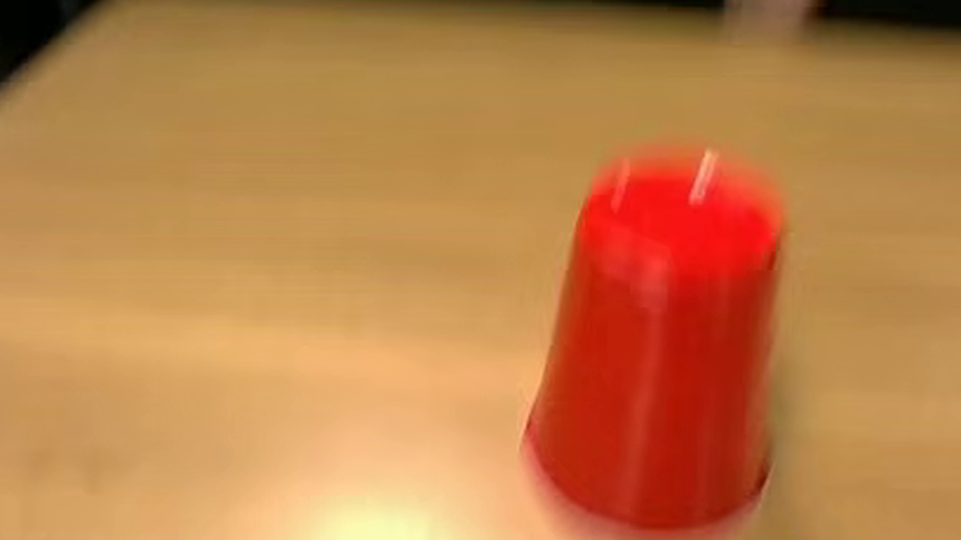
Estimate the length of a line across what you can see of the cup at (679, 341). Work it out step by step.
True size ~ 7.0 cm
Edges: (553, 335), (769, 346)
Size in pixels = sqrt((769 - 553)**2 + (346 - 335)**2) = 216 px
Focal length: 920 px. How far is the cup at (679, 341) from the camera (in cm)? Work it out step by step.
Distance = focal length * true size / size in pixels = 920 * 7.0 / 216 = 29.8 cm
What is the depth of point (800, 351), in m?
0.398
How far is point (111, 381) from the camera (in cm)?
38.0
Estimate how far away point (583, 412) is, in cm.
30.6
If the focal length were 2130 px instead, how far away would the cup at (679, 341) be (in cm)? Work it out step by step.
Distance = focal length * true size / size in pixels = 2130 * 7.0 / 216 = 69.0 cm
